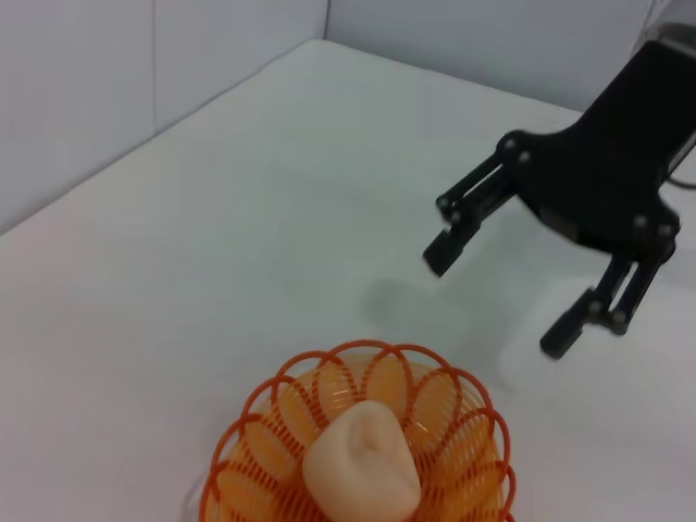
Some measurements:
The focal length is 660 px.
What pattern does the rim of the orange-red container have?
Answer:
Its rim is made of overlapping loops that look like flower petals.
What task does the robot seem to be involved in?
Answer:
Picking or placing an item at a basket
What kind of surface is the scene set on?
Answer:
A plain white tabletop
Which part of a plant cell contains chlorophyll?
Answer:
The chloroplast
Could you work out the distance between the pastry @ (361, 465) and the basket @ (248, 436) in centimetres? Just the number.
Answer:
6.1
